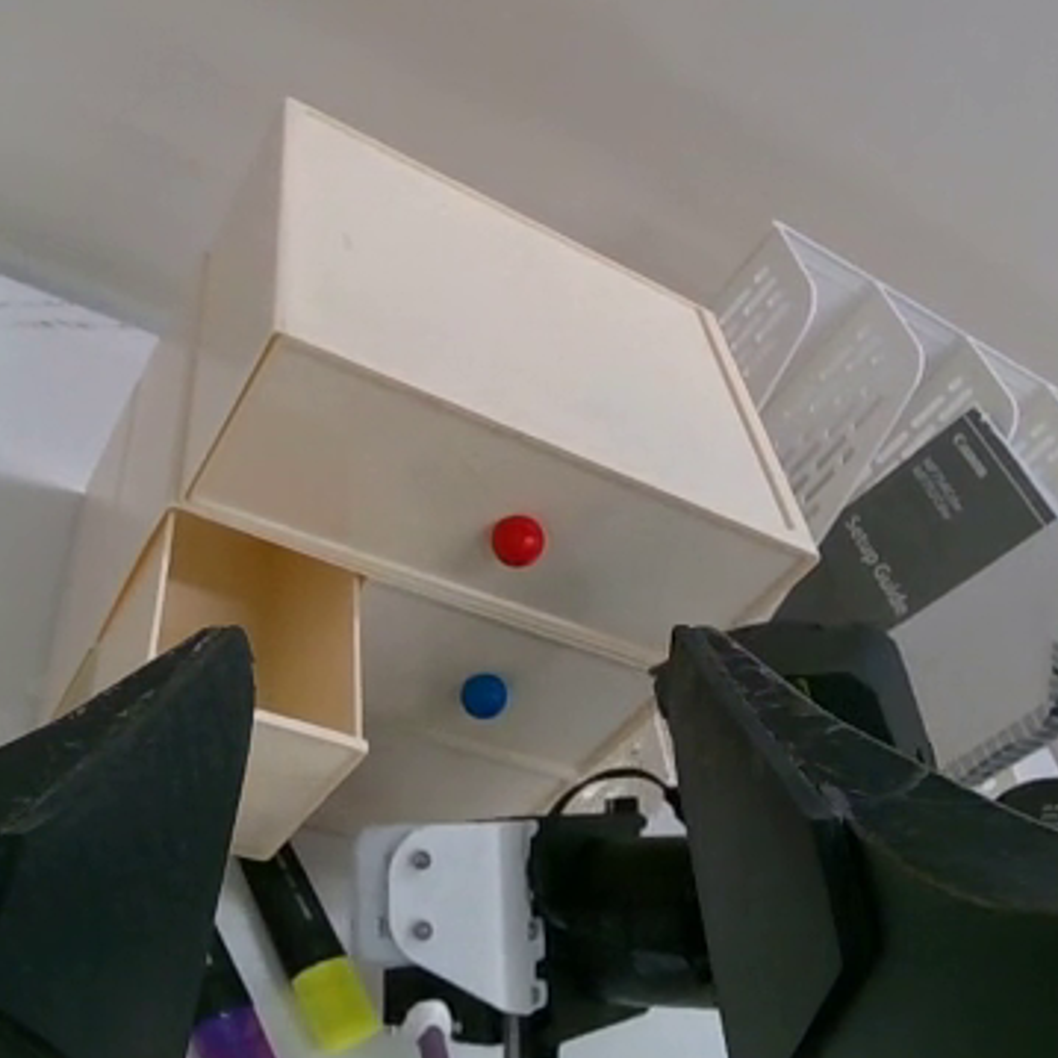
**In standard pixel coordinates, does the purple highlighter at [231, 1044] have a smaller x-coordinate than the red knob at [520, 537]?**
yes

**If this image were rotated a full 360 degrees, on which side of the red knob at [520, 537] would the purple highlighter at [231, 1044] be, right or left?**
left

